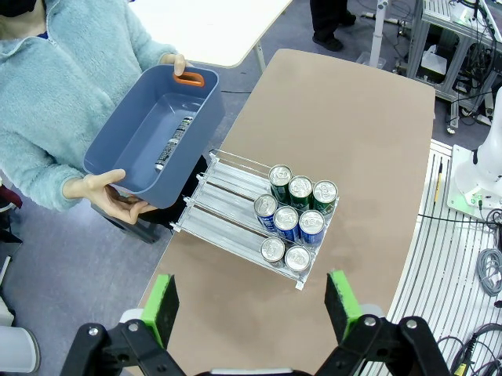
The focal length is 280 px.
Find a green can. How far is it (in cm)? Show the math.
Pixel: (300, 184)
Edge pixels: (289, 194), (311, 194)
Span in the image = 311 - 289 = 22 px
Real span ≈ 4.6 cm
Distance = focal length * real span / span in the image = 280 * 4.6 / 22 = 58.5 cm
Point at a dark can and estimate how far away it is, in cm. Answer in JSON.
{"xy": [265, 204], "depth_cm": 59.3}
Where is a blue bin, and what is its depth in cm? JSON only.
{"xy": [138, 129], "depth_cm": 61.5}
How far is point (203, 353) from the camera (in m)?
0.614
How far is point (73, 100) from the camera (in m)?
0.491
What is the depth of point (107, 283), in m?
1.674
